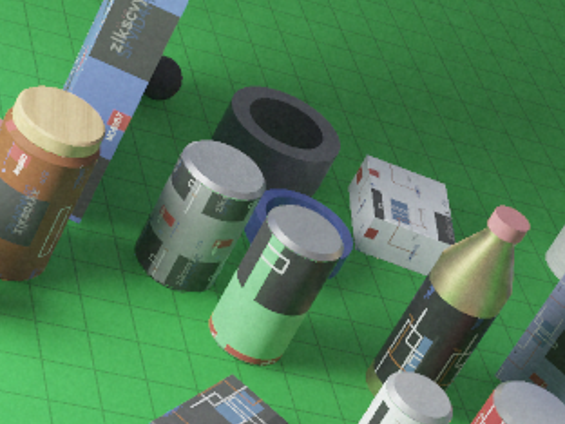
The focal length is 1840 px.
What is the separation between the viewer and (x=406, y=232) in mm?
1690

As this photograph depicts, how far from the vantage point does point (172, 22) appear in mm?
1432

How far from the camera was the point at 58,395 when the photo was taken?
53.32 inches

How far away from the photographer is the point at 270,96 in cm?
175.4

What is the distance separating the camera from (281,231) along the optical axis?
1.431m

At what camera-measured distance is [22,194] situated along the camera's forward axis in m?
1.380

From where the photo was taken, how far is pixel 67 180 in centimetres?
137.9
